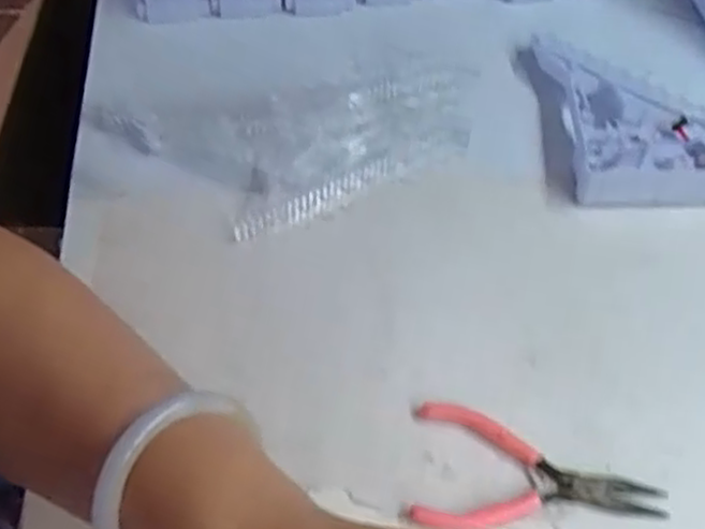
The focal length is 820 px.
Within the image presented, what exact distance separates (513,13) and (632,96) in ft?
0.419

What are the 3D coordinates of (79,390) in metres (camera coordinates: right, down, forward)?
(-0.099, 0.046, 0.295)

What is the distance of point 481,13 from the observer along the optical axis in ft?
2.048

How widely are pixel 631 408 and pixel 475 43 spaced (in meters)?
0.296

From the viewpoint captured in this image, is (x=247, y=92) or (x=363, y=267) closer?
(x=363, y=267)

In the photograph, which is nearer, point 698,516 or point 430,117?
point 698,516

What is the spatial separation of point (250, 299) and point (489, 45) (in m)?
0.273

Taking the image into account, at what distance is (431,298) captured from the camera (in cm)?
45.4

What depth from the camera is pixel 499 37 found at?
0.602 metres

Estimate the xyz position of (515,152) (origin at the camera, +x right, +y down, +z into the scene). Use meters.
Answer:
(0.107, -0.073, 0.537)

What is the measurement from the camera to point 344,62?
1.839 ft

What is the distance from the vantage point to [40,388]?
297 mm

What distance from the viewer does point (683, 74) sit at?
0.581m

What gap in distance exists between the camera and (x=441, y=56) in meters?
0.578

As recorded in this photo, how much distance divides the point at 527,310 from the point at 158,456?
0.244 meters

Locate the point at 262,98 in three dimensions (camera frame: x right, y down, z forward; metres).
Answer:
(-0.057, -0.105, 0.514)

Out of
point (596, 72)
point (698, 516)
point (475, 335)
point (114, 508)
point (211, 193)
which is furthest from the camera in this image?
point (596, 72)

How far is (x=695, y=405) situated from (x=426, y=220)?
0.585 ft

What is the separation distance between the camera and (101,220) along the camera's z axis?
48.6cm

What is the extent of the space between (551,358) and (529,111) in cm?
20.2

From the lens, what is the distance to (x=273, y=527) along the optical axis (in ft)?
0.783

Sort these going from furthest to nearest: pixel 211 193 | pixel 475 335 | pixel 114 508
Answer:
pixel 211 193 → pixel 475 335 → pixel 114 508

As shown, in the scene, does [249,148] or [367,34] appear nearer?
[249,148]
